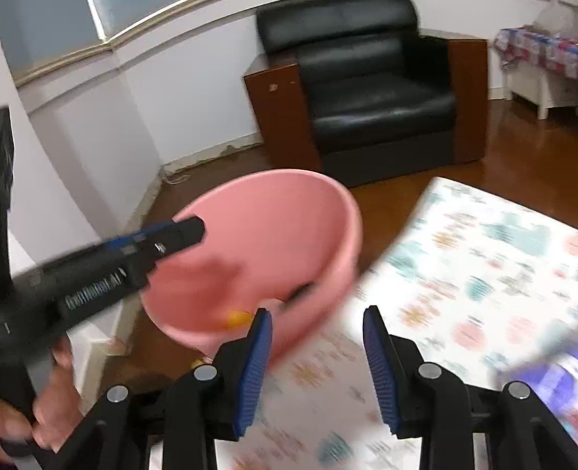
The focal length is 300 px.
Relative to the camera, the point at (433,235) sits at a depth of 25.4 cm.
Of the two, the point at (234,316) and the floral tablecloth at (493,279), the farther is the point at (234,316).
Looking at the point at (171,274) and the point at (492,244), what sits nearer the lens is the point at (492,244).
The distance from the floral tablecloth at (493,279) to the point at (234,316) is 33.7 cm.
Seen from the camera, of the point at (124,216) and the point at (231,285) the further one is the point at (124,216).
